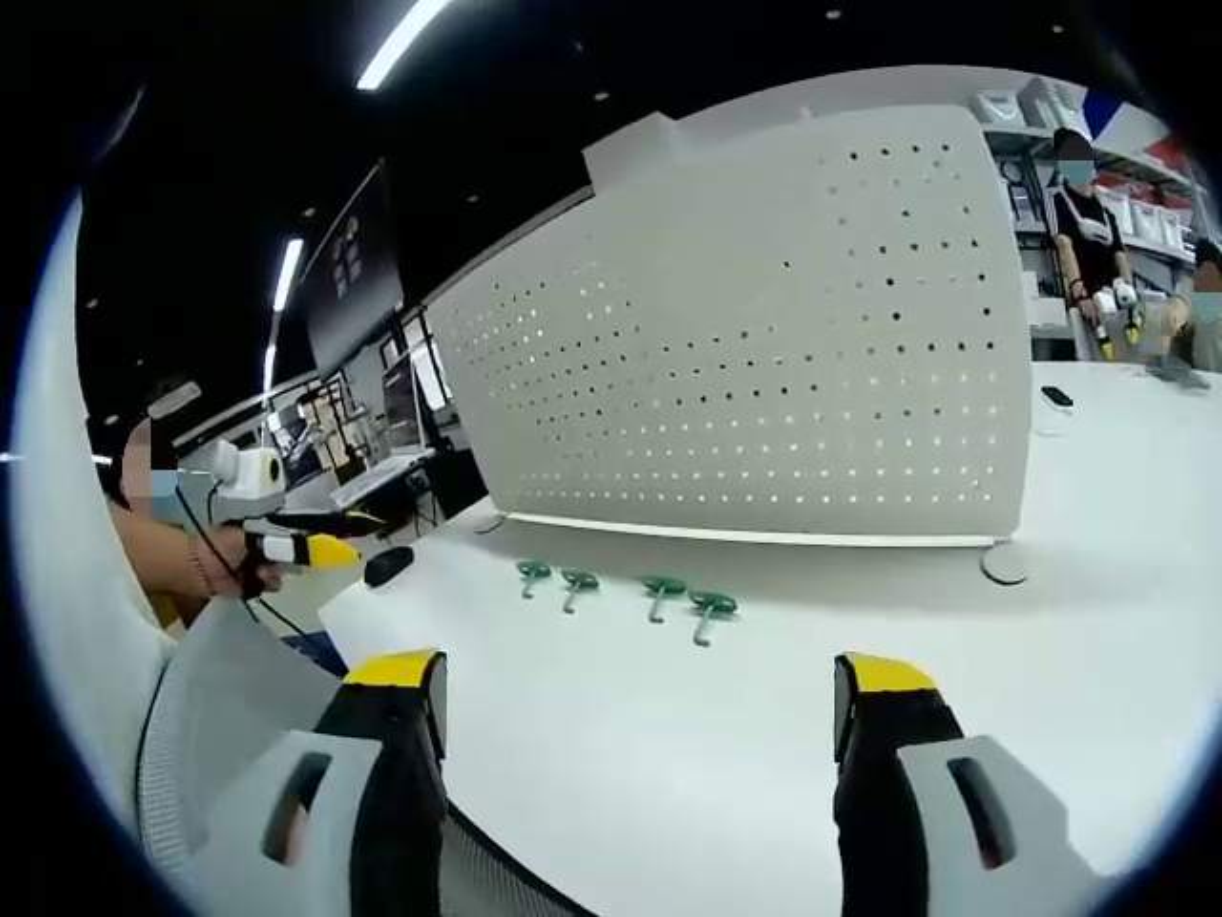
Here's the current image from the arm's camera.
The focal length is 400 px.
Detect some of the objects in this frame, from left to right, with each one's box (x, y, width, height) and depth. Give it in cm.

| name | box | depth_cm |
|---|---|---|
| black computer mouse | [363, 546, 51, 42] | 54.2 |
| black monitor | [382, 353, 44, 100] | 89.6 |
| white pegboard | [430, 107, 601, 430] | 28.2 |
| green hook | [517, 560, 35, 40] | 44.9 |
| green hook | [561, 569, 39, 44] | 40.4 |
| green hook | [642, 575, 45, 48] | 36.2 |
| green hook | [691, 590, 46, 58] | 31.7 |

